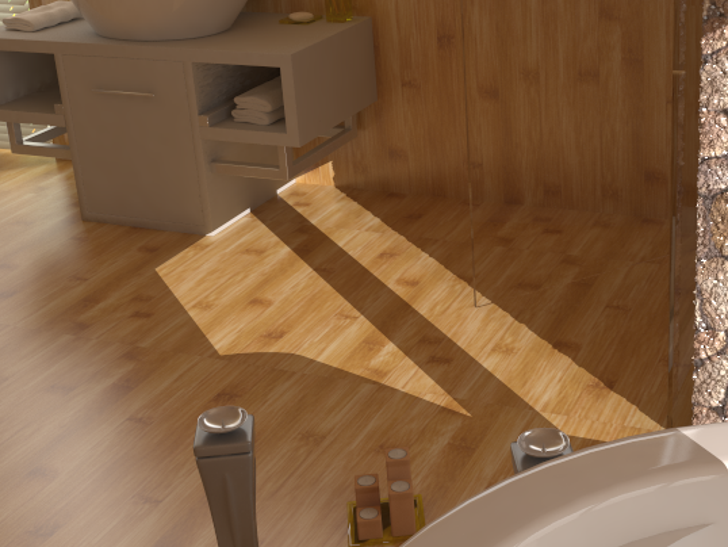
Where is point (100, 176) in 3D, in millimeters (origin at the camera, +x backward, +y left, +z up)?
(-3742, 798, 298)

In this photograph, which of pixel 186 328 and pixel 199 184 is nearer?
pixel 186 328

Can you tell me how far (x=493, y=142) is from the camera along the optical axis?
284 centimetres

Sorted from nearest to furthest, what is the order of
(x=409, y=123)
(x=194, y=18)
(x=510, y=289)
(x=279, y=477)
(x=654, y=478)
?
(x=654, y=478) → (x=279, y=477) → (x=510, y=289) → (x=194, y=18) → (x=409, y=123)

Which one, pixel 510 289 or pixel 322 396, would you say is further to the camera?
pixel 510 289

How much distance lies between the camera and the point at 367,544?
2.18 metres

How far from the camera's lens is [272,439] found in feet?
8.35

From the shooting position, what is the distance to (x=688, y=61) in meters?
2.02

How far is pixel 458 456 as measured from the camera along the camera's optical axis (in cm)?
242

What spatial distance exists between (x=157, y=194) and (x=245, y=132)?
0.40 meters

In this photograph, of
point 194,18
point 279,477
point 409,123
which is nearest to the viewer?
point 279,477

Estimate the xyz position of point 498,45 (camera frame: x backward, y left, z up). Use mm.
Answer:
(-2752, -312, 530)

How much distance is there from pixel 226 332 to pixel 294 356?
0.78 ft

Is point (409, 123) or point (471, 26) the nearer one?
point (471, 26)

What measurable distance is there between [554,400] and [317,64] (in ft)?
4.29

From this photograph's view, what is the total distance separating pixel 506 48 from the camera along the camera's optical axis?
109 inches

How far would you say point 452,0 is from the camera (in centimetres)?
353

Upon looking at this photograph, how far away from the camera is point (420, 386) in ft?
8.84

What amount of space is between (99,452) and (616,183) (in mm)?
1408

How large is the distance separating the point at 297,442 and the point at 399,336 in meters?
0.50

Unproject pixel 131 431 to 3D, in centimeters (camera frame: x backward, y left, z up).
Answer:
(-263, 49, -33)

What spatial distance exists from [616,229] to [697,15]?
3.75ft

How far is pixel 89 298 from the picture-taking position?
129 inches
